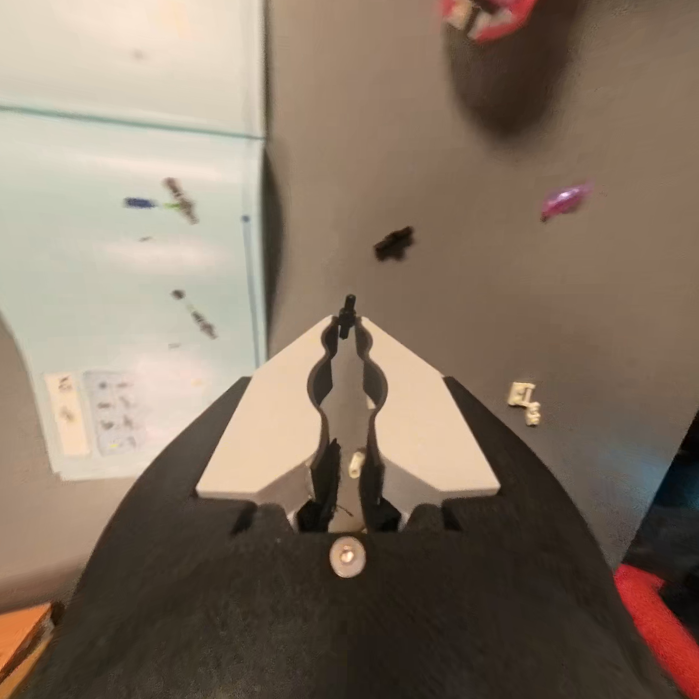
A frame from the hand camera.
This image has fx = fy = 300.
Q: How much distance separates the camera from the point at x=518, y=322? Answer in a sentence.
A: I'd say 7.8 in.
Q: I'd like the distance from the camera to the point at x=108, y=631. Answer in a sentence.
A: That's 1.8 in.
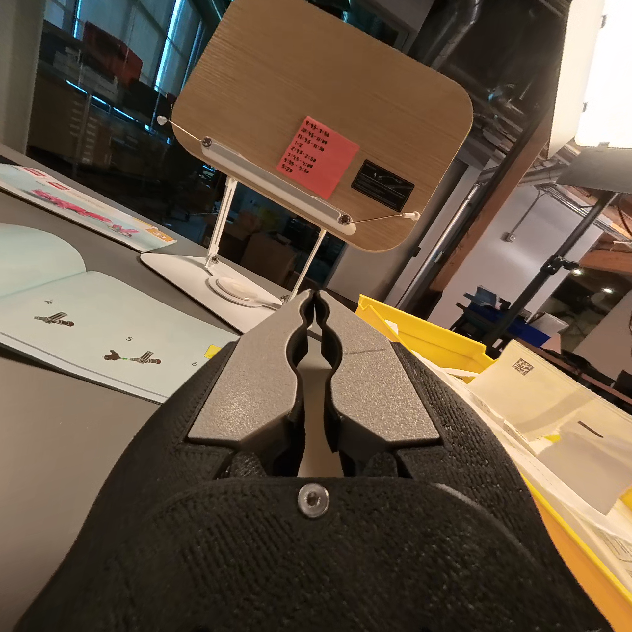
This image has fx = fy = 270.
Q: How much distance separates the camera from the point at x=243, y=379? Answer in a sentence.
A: I'd say 3.2 in.
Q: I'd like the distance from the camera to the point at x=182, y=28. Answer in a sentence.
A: That's 160.8 in.
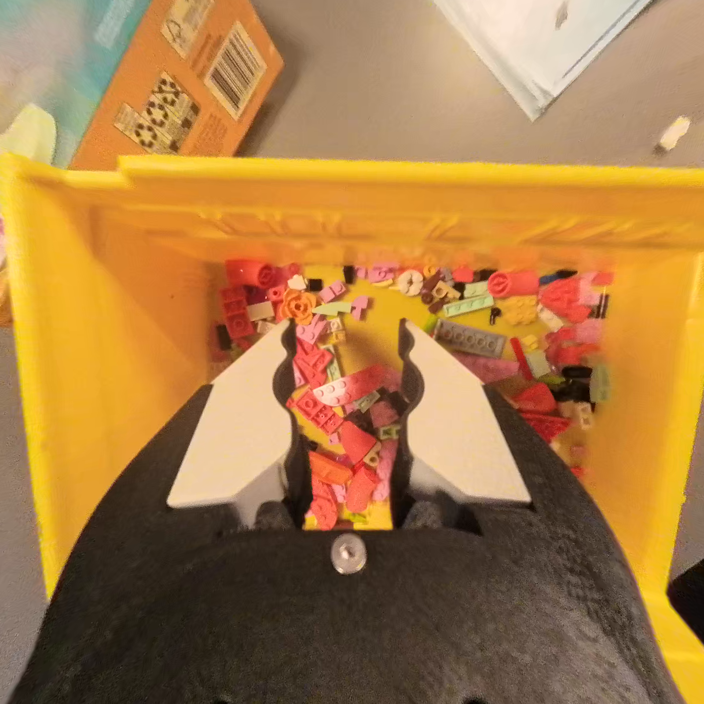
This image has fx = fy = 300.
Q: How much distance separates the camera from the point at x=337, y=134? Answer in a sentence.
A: I'd say 7.2 in.
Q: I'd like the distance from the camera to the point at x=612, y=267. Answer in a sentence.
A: That's 7.1 in.
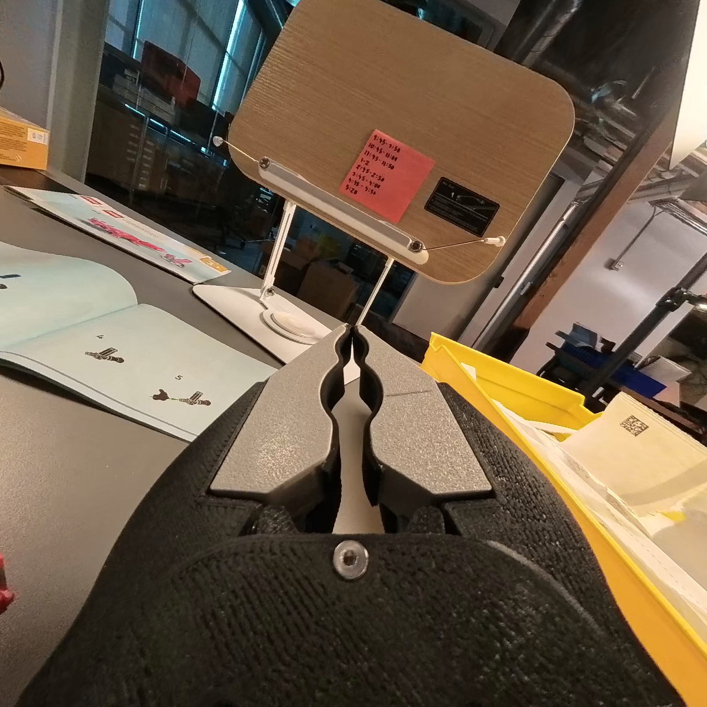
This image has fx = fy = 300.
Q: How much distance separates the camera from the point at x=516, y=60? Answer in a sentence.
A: I'd say 91.9 in.
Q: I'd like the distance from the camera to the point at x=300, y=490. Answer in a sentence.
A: That's 2.7 in.
